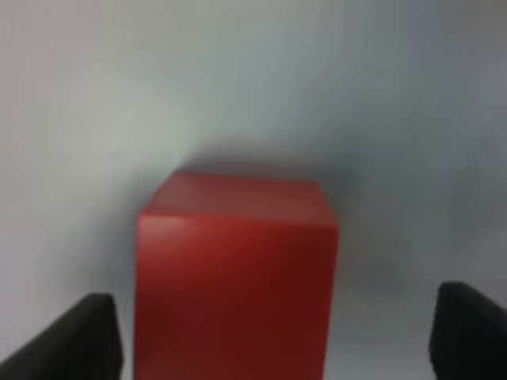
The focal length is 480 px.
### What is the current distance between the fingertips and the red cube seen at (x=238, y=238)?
1.3 in

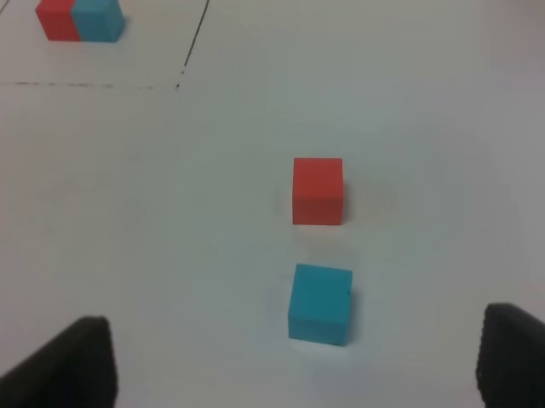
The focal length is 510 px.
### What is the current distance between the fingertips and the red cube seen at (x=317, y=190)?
11.0 in

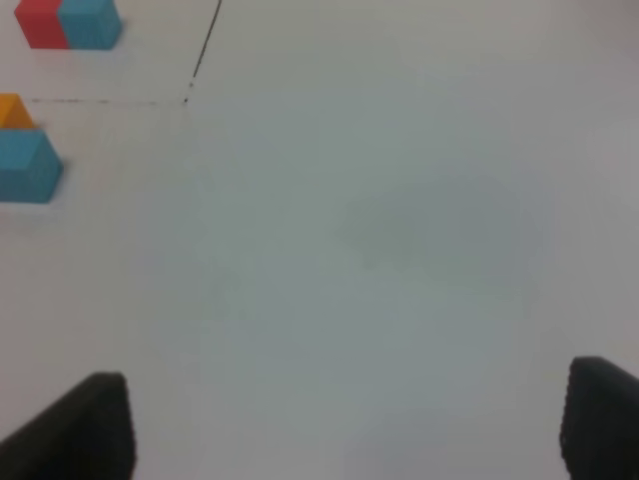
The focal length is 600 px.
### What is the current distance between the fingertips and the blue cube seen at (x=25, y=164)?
15.4 in

